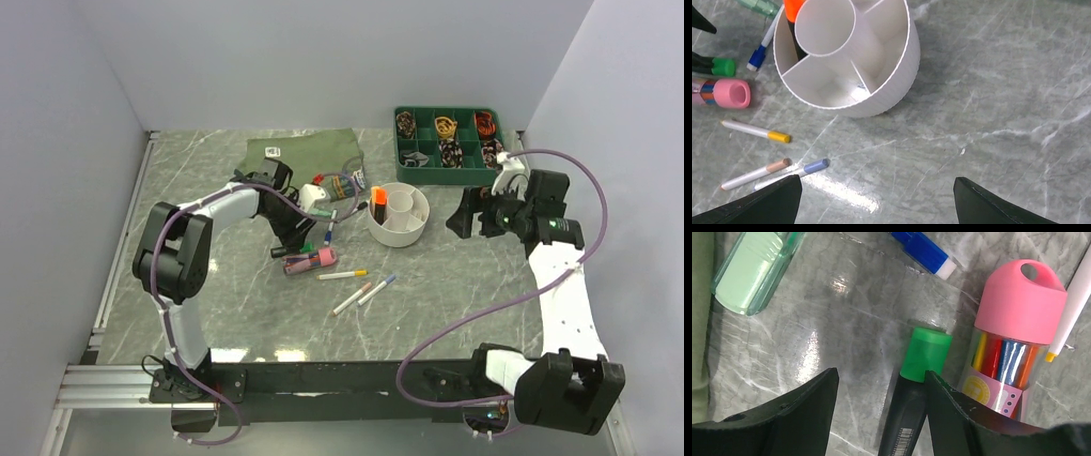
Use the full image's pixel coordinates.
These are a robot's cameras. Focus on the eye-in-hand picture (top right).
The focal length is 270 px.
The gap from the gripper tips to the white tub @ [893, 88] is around 15 cm.
